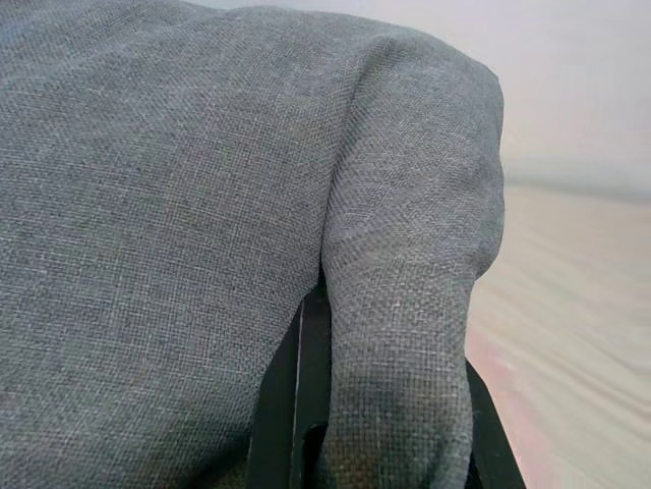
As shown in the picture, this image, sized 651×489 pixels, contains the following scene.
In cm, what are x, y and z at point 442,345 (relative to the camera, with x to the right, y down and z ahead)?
(1.8, 1.6, 6.3)

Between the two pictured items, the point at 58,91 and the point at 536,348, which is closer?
the point at 58,91

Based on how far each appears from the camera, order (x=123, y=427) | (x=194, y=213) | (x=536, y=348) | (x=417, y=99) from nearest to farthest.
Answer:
(x=123, y=427)
(x=194, y=213)
(x=417, y=99)
(x=536, y=348)

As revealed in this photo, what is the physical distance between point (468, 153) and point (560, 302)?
2.031 feet

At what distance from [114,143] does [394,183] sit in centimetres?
6.2

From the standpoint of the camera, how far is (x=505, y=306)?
60.5 centimetres

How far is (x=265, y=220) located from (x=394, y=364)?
0.156 ft

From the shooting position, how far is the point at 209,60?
0.367ft

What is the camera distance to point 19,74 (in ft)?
0.327

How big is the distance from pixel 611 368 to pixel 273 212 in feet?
2.011

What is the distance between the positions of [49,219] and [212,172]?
0.033 meters

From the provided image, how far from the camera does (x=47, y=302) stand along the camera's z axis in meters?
0.077

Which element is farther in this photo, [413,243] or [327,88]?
[327,88]

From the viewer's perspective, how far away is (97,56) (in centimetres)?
10.5

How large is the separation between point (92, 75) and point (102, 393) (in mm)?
74

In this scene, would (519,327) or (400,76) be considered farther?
(519,327)

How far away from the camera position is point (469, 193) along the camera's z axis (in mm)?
97

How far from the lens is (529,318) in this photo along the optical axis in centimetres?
59.1

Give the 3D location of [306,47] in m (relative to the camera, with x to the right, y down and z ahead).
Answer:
(-0.006, -0.057, 0.125)

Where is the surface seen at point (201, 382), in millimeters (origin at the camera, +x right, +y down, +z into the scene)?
(-23, 27, 77)

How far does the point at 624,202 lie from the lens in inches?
33.33

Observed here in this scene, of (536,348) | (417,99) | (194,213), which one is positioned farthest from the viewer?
(536,348)

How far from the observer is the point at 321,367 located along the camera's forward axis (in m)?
0.069
